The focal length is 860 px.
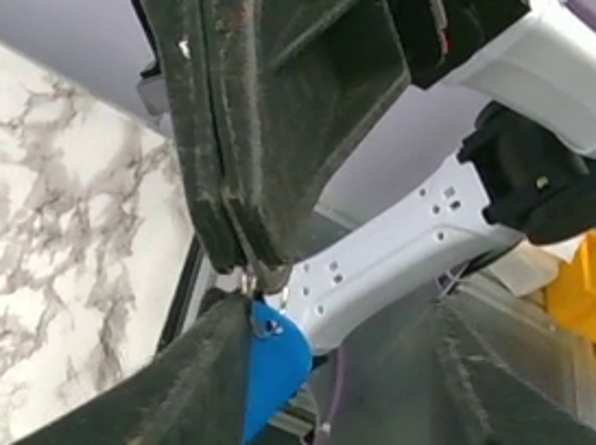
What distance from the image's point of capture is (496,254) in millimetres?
602

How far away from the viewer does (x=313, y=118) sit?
169 millimetres

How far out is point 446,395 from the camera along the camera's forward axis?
4.35 inches

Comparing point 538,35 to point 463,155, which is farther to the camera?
point 463,155

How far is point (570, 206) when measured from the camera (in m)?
0.52

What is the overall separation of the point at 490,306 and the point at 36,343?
1.833ft

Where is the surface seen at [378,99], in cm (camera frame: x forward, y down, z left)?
(18.7, -2.7, -1.8)

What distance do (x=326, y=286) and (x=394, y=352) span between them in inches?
12.47

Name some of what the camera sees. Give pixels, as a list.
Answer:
- keyring [273, 365]

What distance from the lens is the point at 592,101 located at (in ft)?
1.45

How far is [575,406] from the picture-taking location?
1027 millimetres

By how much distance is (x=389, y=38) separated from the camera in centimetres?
19.3

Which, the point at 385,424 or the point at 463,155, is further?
the point at 385,424

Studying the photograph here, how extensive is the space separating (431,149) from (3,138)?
43.3 cm

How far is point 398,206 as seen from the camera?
1.966 ft

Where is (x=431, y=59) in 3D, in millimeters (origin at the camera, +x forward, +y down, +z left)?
(203, -39, -32)

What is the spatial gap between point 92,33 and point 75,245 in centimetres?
22.9

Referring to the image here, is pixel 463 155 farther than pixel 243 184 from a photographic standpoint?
Yes
